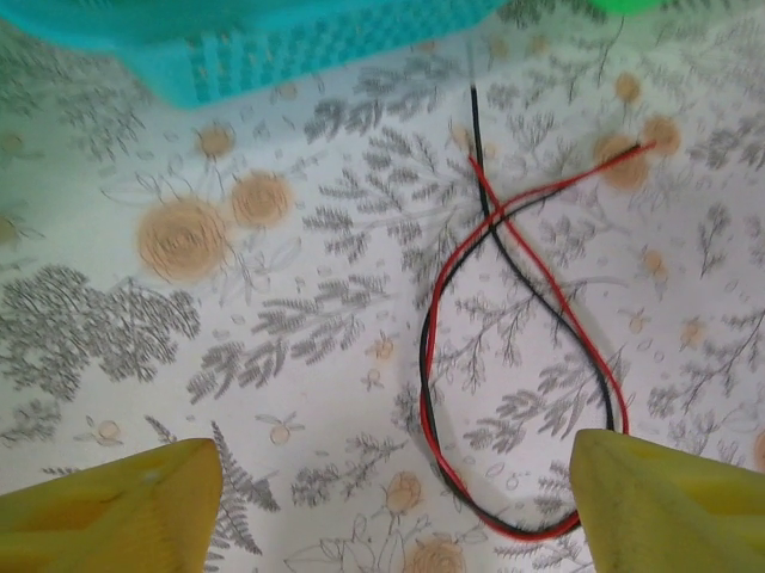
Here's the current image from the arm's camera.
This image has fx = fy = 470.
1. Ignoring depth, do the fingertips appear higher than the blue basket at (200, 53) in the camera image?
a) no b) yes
a
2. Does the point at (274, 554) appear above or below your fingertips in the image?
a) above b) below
b
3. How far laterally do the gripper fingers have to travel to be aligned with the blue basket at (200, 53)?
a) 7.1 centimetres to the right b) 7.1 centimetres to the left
b
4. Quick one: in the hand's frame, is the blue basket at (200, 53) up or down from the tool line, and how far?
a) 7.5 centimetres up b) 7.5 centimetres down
a
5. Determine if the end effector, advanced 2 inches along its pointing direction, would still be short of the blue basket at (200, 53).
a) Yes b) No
a
